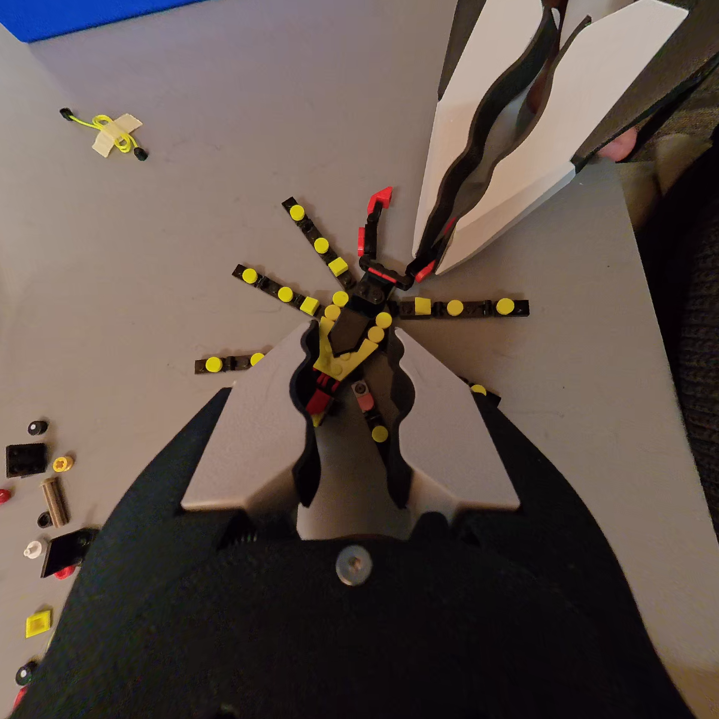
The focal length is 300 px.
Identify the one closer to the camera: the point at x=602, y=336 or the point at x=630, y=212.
the point at x=602, y=336
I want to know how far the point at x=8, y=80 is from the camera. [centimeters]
~22.2 cm
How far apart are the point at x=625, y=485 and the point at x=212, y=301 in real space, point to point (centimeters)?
~23.2 cm
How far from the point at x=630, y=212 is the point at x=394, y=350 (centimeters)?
~26.2 cm
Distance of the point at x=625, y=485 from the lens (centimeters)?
~14.1 cm
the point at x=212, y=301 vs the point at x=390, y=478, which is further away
the point at x=212, y=301
